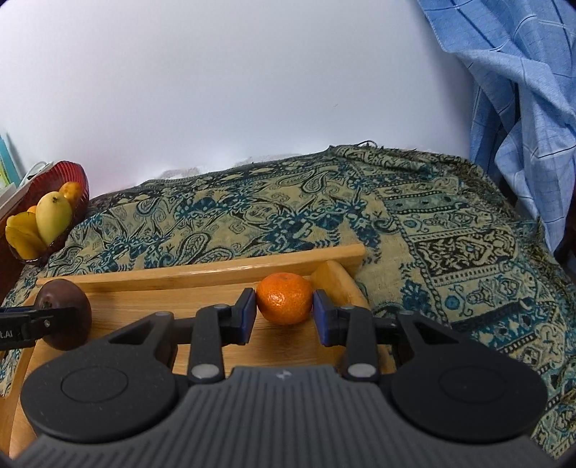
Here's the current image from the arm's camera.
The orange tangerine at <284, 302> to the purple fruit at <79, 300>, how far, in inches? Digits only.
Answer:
7.2
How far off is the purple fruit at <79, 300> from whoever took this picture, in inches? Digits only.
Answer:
6.8
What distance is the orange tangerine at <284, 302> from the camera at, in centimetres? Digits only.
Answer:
13.6
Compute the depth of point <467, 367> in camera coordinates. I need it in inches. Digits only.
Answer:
2.0
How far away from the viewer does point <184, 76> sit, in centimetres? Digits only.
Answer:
41.7
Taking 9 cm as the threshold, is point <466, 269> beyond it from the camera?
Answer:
Yep
